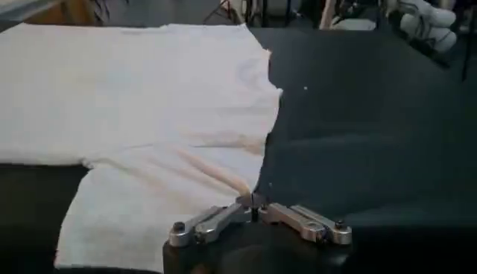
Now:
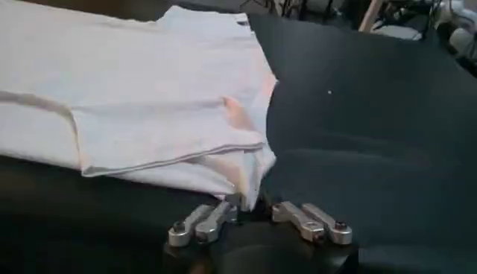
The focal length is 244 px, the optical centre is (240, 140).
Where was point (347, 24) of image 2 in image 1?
[309, 24]
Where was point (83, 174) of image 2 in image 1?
moved
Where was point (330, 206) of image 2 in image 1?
[326, 184]
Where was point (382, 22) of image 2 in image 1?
[339, 17]
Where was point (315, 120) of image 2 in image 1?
[298, 114]
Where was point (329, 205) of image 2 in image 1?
[324, 184]
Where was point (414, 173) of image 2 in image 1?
[390, 145]
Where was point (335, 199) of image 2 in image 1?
[328, 178]
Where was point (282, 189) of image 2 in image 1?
[282, 178]
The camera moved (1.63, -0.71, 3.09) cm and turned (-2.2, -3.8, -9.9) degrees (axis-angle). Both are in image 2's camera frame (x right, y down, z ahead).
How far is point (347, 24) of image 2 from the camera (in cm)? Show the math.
In image 1: (309, 24)
Lens distortion: small
Corrected for the turn = (309, 24) rotated by (2.2, 3.8, 9.9) degrees = (349, 25)
Disparity in x = 349 - 347 = 2 px, too small to triangulate
Depth by eye ~ 322.0 cm
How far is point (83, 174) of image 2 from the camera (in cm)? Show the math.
In image 1: it moved, so can't triangulate
Depth by eye ~ 21.6 cm
